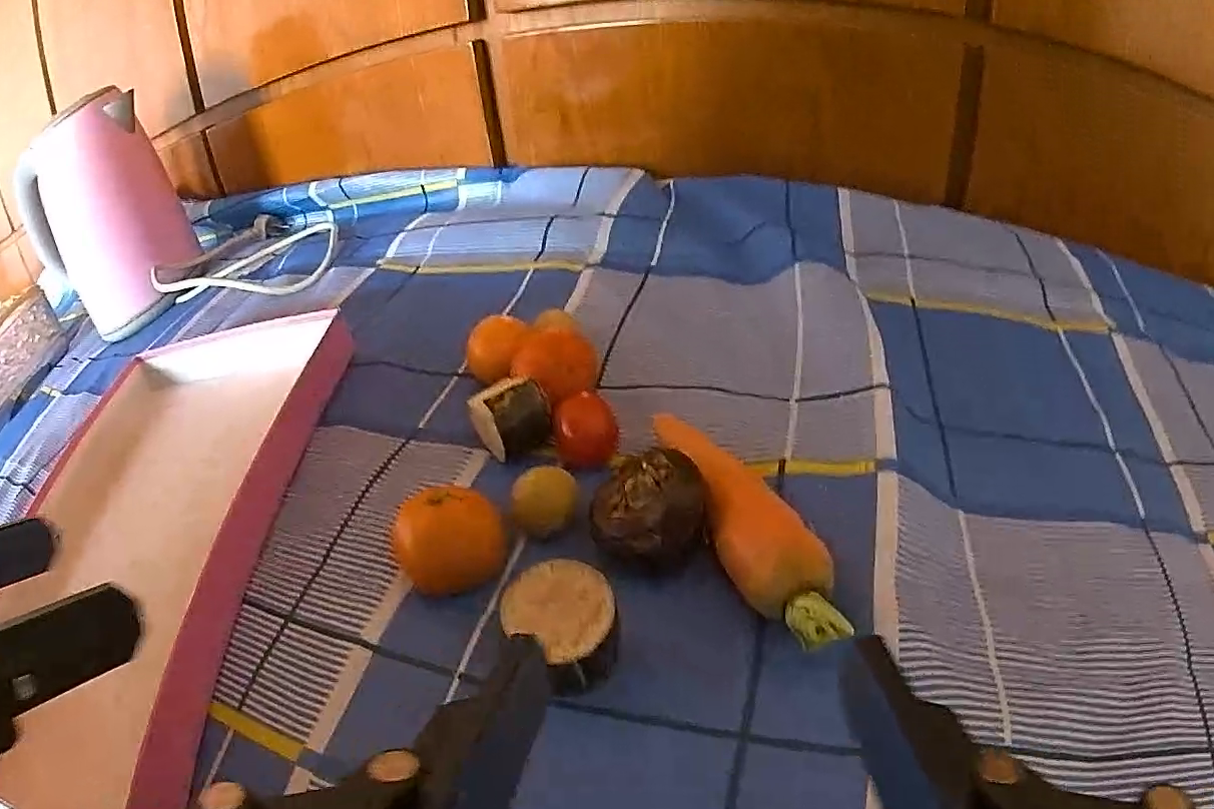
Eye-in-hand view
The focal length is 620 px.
If the red tomato seen at x=587, y=426 and the carrot seen at x=782, y=570 were packed in a box in reverse order from how the photo shows them, which side would the carrot seen at x=782, y=570 be on, left or right?
Answer:
Left.
Listing them left to right as the camera sees them, which should I name first, the carrot seen at x=782, y=570 or the small yellow-green fruit seen at x=543, y=493?
Answer:
The small yellow-green fruit.
Which side edge of the image, left or right, would the pink-rimmed tray seen at x=203, y=412 reach first if pushed sideways along the shortest route out?
Answer:
Left.
